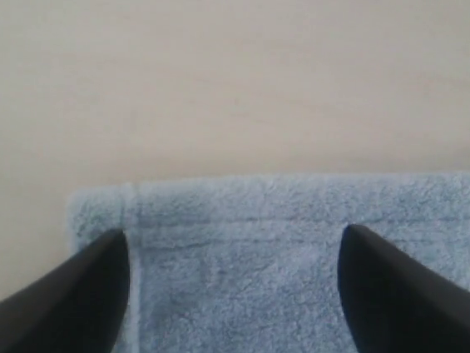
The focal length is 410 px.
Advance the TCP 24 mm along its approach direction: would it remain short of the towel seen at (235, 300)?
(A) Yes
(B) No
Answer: (B)
